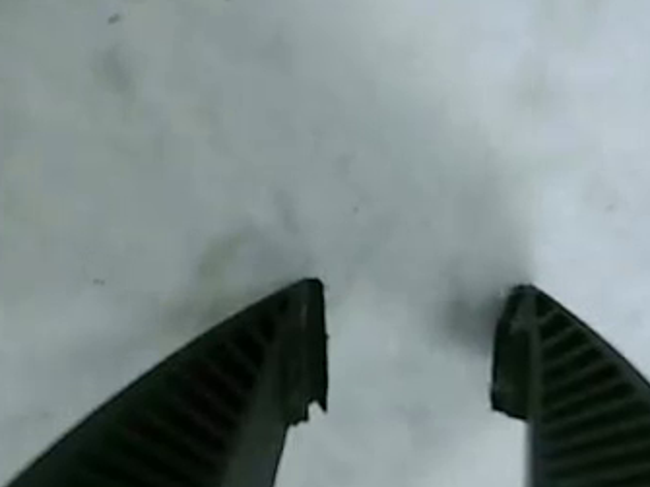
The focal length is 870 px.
range to the spot at (390, 456) ... 14 cm
camera range to the spot at (520, 6) ... 11 cm
Euclidean distance the spot at (227, 134) to the spot at (389, 2) ... 3 cm
